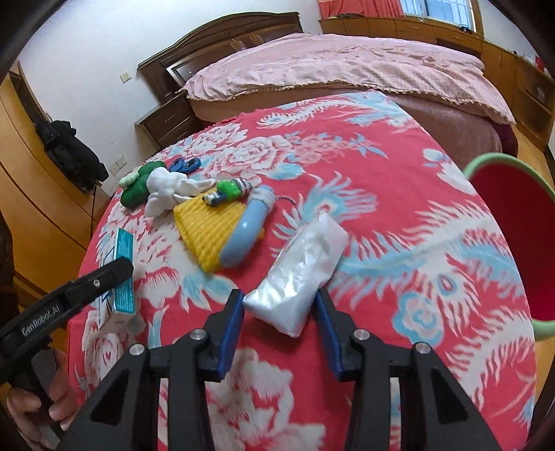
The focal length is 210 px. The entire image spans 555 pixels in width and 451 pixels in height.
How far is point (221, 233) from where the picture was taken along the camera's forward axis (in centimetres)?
16.1

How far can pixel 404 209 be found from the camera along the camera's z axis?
143 mm

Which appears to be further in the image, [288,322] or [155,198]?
[155,198]

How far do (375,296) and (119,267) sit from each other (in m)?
0.18

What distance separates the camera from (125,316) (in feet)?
0.41

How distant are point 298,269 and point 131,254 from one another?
154 mm

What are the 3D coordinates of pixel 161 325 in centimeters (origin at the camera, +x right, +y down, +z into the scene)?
(-10.0, 7.2, 15.2)

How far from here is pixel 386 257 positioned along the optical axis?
12.9 centimetres

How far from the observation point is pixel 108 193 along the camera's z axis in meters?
1.48

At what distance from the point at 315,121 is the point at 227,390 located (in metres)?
0.31

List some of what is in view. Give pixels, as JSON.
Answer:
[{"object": "clear plastic bag", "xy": [301, 267]}]

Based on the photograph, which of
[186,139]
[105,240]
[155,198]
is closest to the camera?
[155,198]

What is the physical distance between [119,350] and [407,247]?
0.27 m

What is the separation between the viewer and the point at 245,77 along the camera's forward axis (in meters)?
0.89

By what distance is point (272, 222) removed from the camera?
0.17m

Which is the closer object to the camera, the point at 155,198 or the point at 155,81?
the point at 155,198

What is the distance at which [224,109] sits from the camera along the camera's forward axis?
3.674ft

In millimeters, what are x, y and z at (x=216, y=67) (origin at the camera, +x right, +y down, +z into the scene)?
(-497, -1407, 1245)
